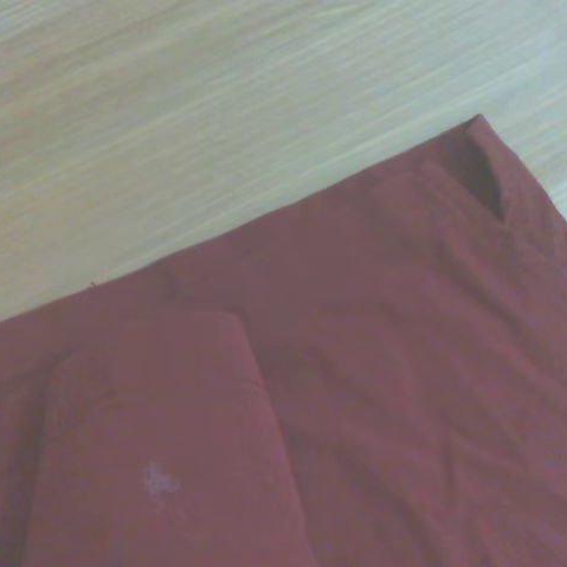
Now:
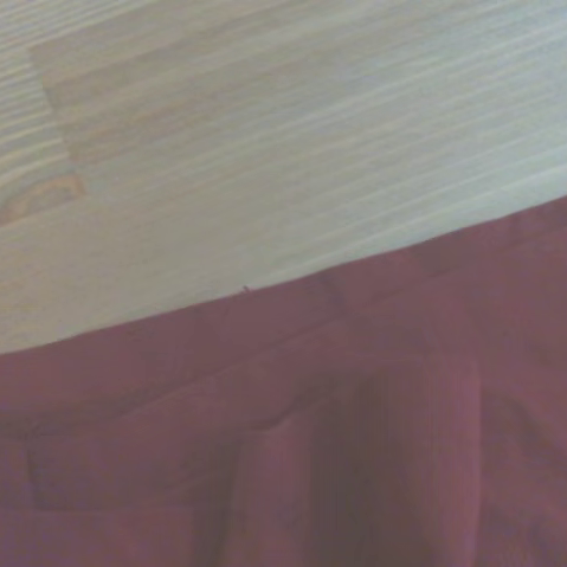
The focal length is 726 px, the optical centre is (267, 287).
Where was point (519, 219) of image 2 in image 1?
[309, 202]
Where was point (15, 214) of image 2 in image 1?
out of view
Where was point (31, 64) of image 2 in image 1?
out of view
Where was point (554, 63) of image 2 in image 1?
[327, 71]
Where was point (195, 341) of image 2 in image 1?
[55, 331]
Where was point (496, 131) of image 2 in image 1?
[286, 132]
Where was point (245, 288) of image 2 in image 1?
[92, 283]
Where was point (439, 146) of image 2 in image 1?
[242, 148]
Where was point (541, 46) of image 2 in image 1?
[316, 58]
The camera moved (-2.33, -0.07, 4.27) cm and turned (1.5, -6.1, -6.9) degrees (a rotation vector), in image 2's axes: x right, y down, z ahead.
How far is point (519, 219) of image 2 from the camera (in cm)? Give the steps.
In image 1: (309, 202)
Lens distortion: small
With the camera's turn undone = (309, 202) rotated by (-1.5, 6.1, 6.9) degrees = (396, 231)
Parallax in x = 396 - 519 = -123 px
Pixels from centre = 396 - 267 = 129 px
Depth = (focal length · move right - pixels from centre · move ahead) / parallax = (726 · (-2.33) - 129 · 4.27) / (-123) = (-1691.58 - 550.83) / (-123) = -2242.41 / (-123) = 18.2 cm
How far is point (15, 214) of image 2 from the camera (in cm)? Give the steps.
In image 1: out of view, so can't triangulate
Depth ≈ 18.8 cm
